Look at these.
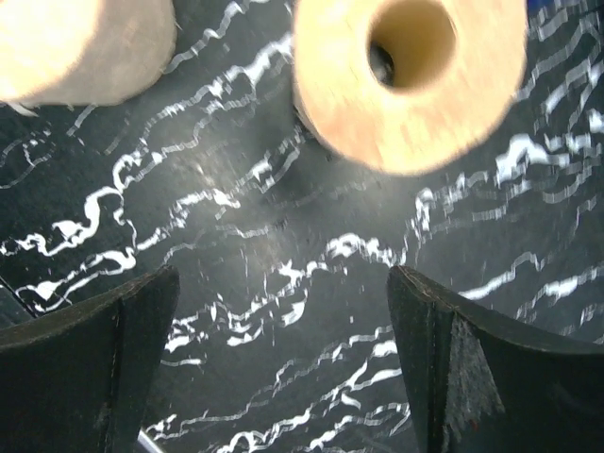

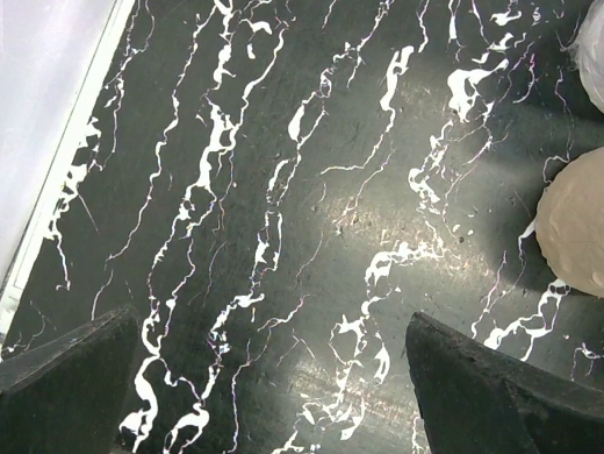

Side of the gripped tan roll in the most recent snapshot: right.
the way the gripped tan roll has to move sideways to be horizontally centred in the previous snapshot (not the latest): left.
